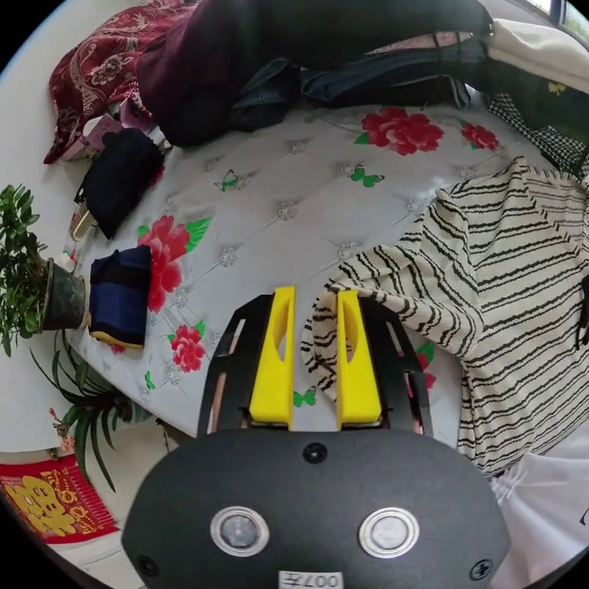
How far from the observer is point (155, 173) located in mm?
447

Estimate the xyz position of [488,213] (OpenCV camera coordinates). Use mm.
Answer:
(264, -112, 198)

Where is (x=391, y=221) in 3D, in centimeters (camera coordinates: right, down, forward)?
(12.8, -9.8, 25.3)

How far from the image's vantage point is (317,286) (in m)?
0.272

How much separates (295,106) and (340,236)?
1.089ft

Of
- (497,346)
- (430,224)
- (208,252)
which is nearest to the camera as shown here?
(497,346)

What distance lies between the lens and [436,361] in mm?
211

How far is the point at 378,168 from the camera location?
26.9 cm

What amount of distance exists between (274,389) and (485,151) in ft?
1.485

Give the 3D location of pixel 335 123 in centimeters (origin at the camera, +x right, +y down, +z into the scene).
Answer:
(6.7, -31.3, 30.5)

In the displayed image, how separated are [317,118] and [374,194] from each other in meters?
0.215

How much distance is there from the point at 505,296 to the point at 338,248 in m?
0.234

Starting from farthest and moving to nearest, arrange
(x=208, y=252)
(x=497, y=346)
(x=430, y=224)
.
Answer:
(x=208, y=252) → (x=430, y=224) → (x=497, y=346)

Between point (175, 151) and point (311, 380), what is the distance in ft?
2.026

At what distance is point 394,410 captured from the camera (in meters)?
0.059

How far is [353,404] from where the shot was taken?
0.207 feet

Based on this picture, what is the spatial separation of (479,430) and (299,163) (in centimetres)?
48.0

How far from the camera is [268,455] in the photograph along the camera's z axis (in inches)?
1.84

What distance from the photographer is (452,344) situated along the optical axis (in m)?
0.186

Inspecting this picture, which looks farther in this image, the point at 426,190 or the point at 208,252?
the point at 208,252

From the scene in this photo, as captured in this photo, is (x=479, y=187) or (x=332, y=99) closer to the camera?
(x=479, y=187)

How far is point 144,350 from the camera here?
36.1 cm
